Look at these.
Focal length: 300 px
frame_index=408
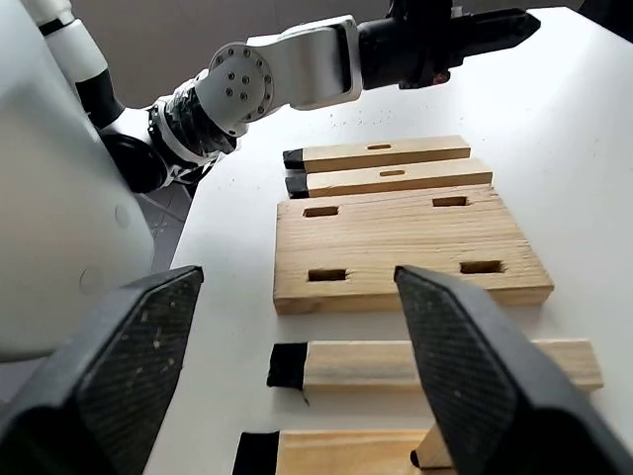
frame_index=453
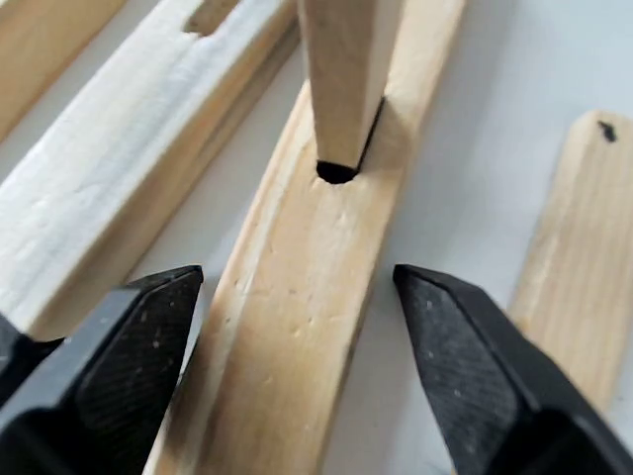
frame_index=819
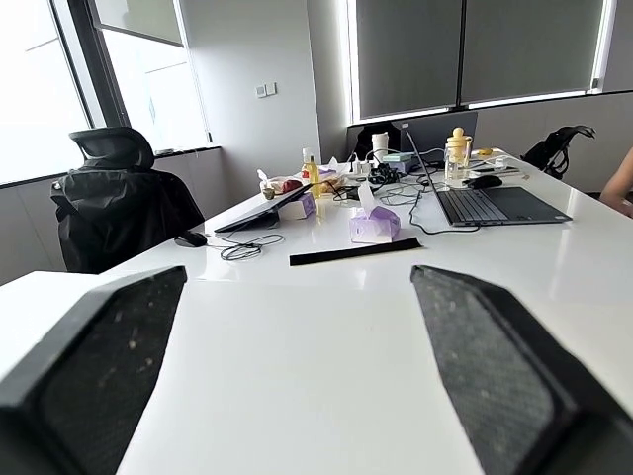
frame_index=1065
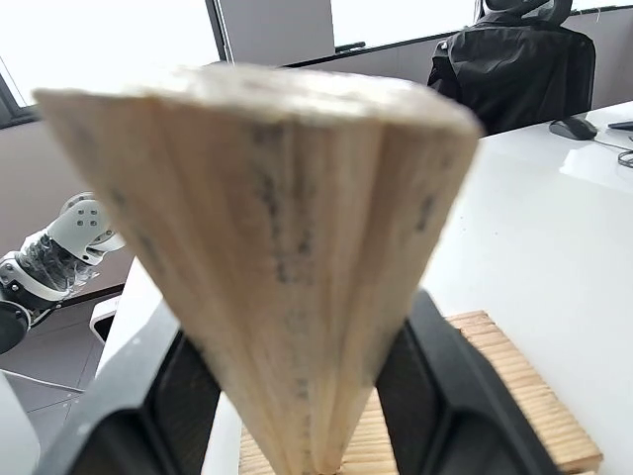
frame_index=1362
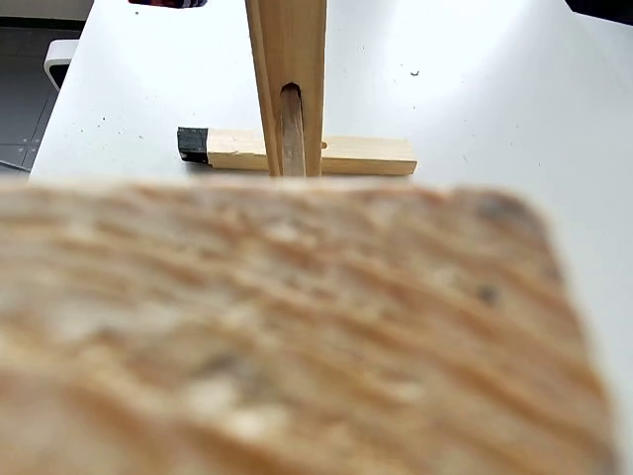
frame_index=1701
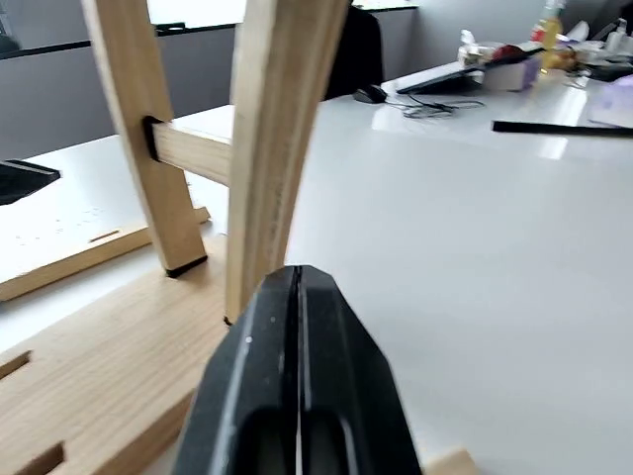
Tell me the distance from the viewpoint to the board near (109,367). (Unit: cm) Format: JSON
{"estimate_cm": 18.9}
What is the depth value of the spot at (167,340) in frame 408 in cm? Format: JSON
{"estimate_cm": 7.9}
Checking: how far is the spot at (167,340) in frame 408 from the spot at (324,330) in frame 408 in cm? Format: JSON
{"estimate_cm": 20.2}
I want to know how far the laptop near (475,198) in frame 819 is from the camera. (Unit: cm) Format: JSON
{"estimate_cm": 89.5}
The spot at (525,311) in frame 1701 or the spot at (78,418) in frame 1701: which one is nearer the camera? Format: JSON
{"estimate": "spot at (78,418) in frame 1701"}
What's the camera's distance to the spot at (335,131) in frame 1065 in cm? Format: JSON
{"estimate_cm": 3.9}
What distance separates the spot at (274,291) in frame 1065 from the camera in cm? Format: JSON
{"estimate_cm": 5.3}
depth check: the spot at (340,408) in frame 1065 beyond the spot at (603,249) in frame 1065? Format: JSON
{"estimate": false}
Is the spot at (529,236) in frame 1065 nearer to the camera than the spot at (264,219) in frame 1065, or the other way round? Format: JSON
{"estimate": "spot at (264,219) in frame 1065"}
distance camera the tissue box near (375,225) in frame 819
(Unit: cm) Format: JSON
{"estimate_cm": 68.4}
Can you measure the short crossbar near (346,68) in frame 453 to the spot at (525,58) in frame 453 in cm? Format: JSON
{"estimate_cm": 11.4}
